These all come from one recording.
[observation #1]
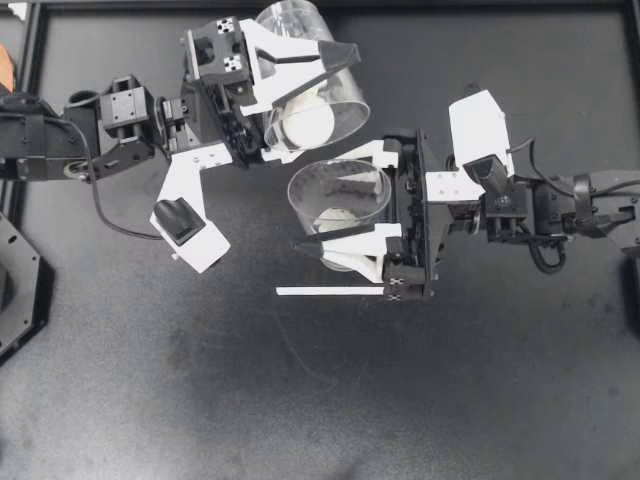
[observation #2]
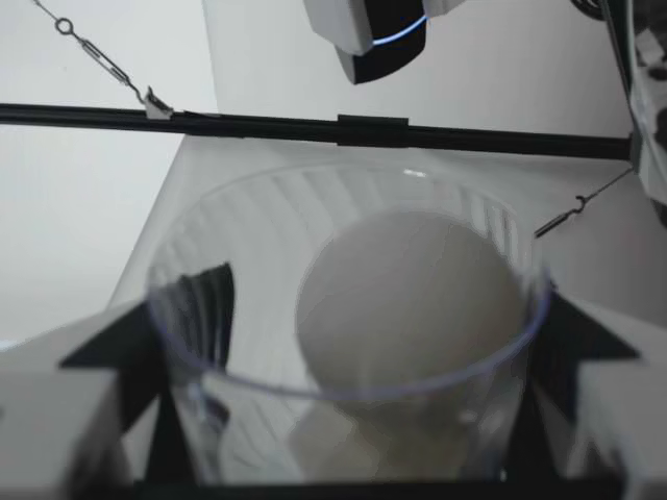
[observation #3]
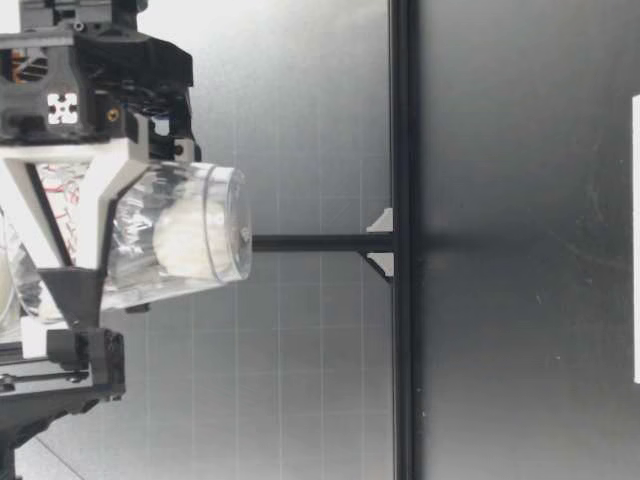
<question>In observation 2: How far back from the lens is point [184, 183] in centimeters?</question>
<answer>73.7</answer>
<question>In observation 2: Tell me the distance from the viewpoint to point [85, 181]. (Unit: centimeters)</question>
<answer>90.3</answer>
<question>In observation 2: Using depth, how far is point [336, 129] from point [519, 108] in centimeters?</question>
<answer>21.9</answer>
